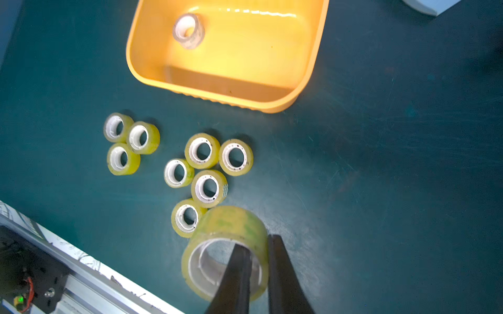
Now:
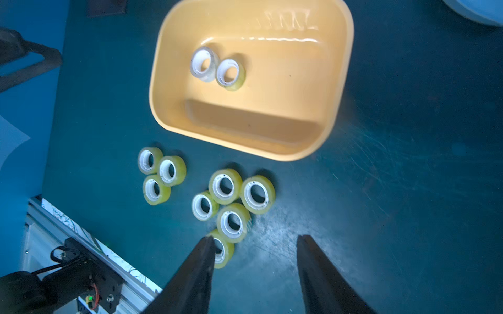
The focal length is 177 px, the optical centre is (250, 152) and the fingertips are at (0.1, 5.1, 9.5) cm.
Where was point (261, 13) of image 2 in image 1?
out of view
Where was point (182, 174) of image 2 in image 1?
[155, 143]
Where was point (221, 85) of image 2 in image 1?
[204, 52]
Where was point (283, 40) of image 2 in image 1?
[266, 14]
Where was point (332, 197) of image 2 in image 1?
[306, 158]
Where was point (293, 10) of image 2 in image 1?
out of view
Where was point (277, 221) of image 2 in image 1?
[254, 186]
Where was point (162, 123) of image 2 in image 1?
[138, 76]
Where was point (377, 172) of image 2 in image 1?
[346, 133]
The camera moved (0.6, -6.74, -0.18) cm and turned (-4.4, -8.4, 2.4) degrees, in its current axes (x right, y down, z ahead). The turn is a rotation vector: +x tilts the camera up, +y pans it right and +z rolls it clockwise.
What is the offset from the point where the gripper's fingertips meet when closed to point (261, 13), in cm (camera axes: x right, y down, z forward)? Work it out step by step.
Same point in image 1: out of view, so can't triangulate
Depth: about 21.7 cm
Right of the camera: about 1.4 cm
Down from the camera: about -16.0 cm
Offset = (right, down, depth) - fingertips = (1.4, -16.0, 21.7) - (0.1, 5.1, 9.5) = (1.3, -21.1, 12.2) cm
Is that point where the fingertips would close? no
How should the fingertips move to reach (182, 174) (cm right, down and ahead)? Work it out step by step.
Same point in image 1: (155, 143)
Lens distortion: small
Corrected for the turn = (155, 143) rotated by (4.4, 8.4, -2.4) degrees = (185, 134)
Shift in y = 134 - 174 = -40 px
Pixels from centre = 134 - 152 = -18 px
Depth = (focal length * move down - pixels from centre * move ahead) / shift = (177 * (-6.74) - (-18) * (-0.18)) / (-40) = (-1192.98 - 3.24) / (-40) = -1196.22 / (-40) = 29.9 cm
Right of the camera: about -11.4 cm
Down from the camera: about 3.5 cm
Offset = (right, down, depth) - fingertips = (-11.4, 3.5, 29.9) - (0.1, 5.1, 9.5) = (-11.5, -1.6, 20.4) cm
Is that point where the fingertips would close? no
